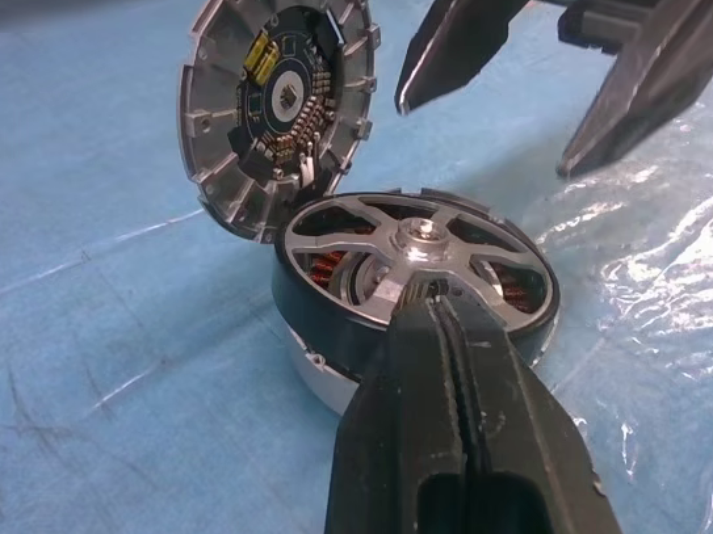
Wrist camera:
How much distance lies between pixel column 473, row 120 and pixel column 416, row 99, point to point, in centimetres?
about 17.7cm
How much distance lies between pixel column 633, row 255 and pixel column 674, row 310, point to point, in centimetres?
about 3.2cm
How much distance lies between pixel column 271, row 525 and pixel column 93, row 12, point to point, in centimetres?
about 42.2cm
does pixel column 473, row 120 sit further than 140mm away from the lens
yes
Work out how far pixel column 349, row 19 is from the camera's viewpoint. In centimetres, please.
about 16.9cm
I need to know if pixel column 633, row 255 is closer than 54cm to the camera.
yes
